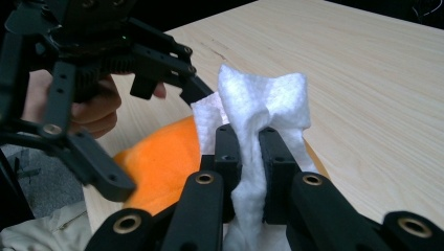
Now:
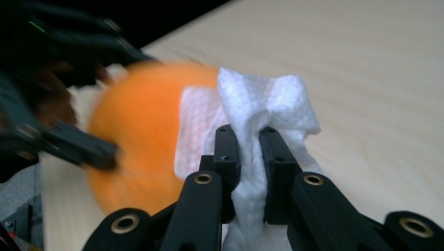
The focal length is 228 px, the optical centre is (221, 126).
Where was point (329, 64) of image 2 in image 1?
[340, 84]
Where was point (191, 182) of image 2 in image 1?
on the gripper
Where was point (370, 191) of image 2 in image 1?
[357, 197]
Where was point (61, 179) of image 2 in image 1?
hidden
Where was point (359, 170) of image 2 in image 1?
[352, 180]
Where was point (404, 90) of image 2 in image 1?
[397, 121]
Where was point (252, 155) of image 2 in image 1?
moved
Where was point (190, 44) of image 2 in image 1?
[213, 36]
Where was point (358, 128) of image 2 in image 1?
[356, 145]
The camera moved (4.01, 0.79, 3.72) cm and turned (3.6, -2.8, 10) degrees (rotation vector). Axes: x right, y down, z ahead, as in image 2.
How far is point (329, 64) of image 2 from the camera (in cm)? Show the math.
In image 1: (340, 84)
Lens distortion: small
Without the rotation = (340, 84) rotated by (-3.6, 2.8, -10) degrees = (345, 77)
Disparity in x = 345 - 329 = 16 px
Pixels from centre = 345 - 221 = 124 px
Depth = (focal length * move right - pixels from centre * move ahead) / disparity = (228 * 4.01 - 124 * 3.72) / 16 = (914.28 - 461.28) / 16 = 453 / 16 = 28.3 cm
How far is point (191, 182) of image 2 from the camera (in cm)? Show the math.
In image 1: it moves with the camera, so can't triangulate
Depth ≈ 6.7 cm
